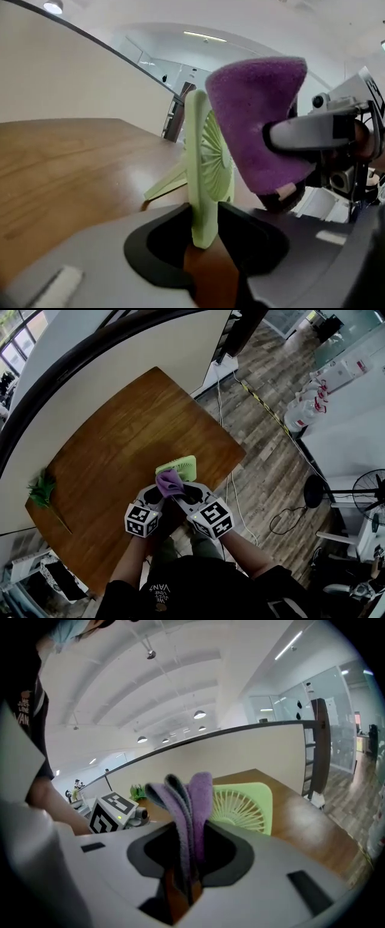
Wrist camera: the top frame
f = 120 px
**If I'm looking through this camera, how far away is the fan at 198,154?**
The fan at 198,154 sits about 8.9 centimeters away.

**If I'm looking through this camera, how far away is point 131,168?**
Point 131,168 sits about 21.2 centimeters away.

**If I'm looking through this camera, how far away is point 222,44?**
Point 222,44 sits about 253.8 centimeters away.

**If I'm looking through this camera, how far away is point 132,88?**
Point 132,88 sits about 49.3 centimeters away.

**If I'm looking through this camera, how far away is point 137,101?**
Point 137,101 sits about 57.2 centimeters away.

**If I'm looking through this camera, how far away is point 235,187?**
Point 235,187 sits about 27.8 centimeters away.

